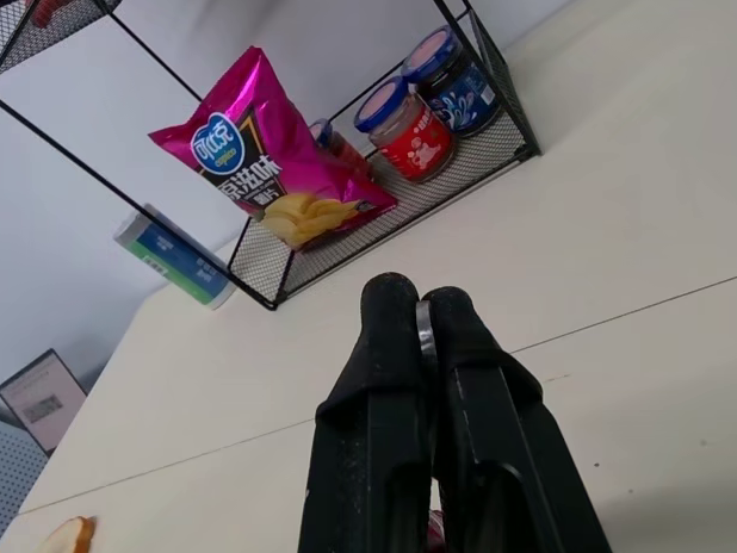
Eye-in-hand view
<question>For this image, determine the depth of the spoon handle seen at (427, 330). Answer in inches.</question>
<answer>3.2 inches.</answer>
<question>Tell me the distance from the viewpoint to the surface at (619, 261). Answer in inches.</question>
<answer>9.5 inches.</answer>
<question>distance camera the surface at (608, 511)
Answer in inches.</question>
<answer>6.9 inches.</answer>
<question>Measured from the camera, is the surface at (221, 175) farther than the surface at (662, 392)? Reply YES or NO.</question>
<answer>YES.</answer>
<question>Compute the depth of the surface at (658, 238) in camera coordinates. Answer in inches.</question>
<answer>9.2 inches.</answer>
<question>Compared with the surface at (447, 182), is the surface at (199, 323) closer to the camera? Reply YES or NO.</question>
<answer>NO.</answer>
